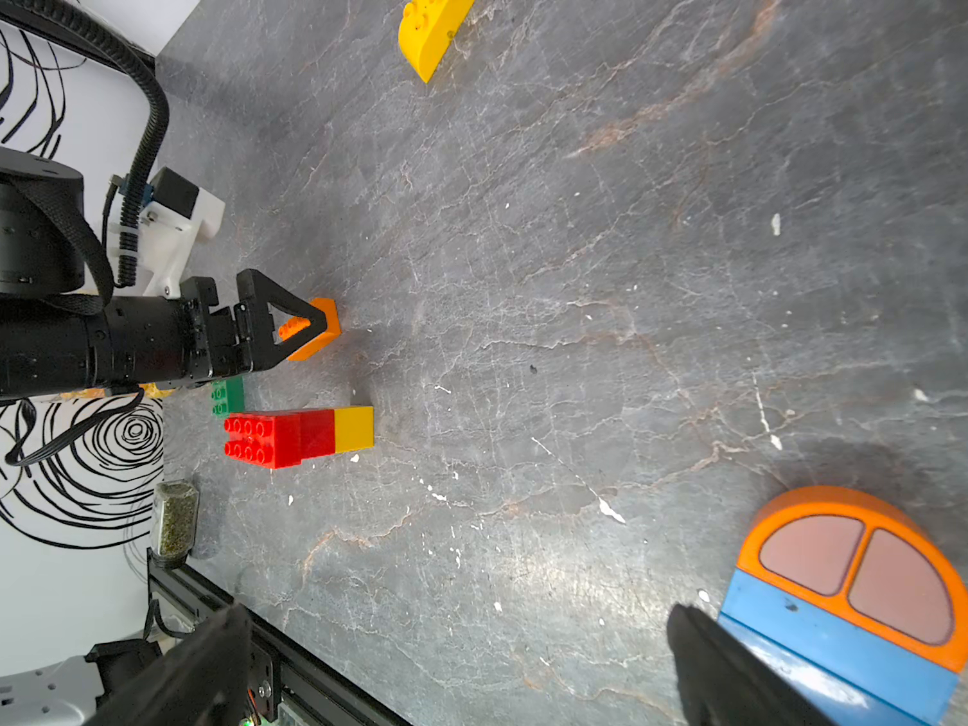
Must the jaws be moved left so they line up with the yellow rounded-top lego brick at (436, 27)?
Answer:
Yes
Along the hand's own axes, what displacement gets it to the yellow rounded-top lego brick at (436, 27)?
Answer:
1.9 cm left, then 15.8 cm up, then 29.4 cm forward
